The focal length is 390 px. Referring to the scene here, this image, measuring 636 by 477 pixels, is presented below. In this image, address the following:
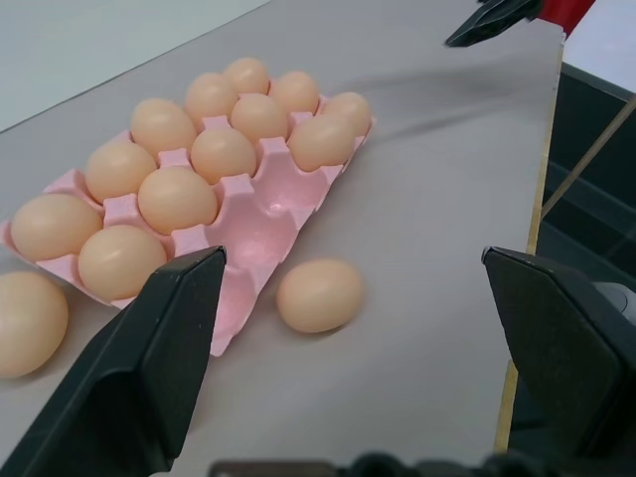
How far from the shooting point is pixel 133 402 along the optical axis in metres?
0.060

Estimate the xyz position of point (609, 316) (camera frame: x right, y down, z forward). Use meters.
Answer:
(0.049, 0.013, 0.066)

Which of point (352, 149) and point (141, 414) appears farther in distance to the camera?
point (352, 149)

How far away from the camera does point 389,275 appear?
0.773 feet

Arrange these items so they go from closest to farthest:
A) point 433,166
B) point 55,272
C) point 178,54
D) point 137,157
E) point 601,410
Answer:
point 601,410 → point 55,272 → point 137,157 → point 433,166 → point 178,54

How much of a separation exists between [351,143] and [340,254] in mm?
75

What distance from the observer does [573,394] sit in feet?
0.223

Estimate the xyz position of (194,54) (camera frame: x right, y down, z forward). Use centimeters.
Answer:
(-11.8, -17.9, 37.3)

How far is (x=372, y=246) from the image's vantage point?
9.79 inches

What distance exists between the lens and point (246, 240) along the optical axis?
21.6 cm

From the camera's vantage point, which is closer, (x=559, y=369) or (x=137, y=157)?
(x=559, y=369)

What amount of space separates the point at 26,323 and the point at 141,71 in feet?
0.859

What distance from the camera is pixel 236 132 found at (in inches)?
9.23

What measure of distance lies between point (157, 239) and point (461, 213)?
0.203 m

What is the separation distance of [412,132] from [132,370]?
12.56 inches

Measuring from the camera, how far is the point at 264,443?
168 millimetres

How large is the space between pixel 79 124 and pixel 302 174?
17.5 centimetres

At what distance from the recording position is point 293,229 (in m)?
0.214

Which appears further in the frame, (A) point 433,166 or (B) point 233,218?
(A) point 433,166

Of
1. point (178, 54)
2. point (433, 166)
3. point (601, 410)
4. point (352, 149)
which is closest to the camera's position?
point (601, 410)

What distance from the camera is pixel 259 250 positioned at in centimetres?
21.8

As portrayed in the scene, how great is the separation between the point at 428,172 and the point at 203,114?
6.75 inches

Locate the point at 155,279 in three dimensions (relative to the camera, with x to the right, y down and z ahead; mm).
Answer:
(-31, 7, 75)
